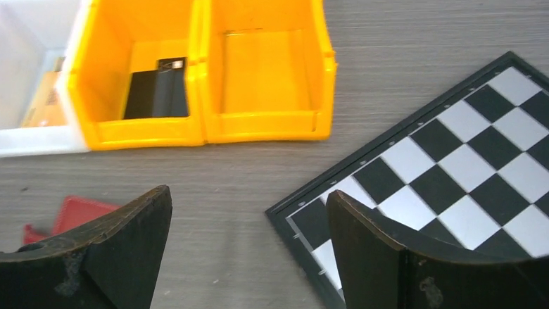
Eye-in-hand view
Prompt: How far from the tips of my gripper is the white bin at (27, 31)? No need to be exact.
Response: Roughly 390 mm.

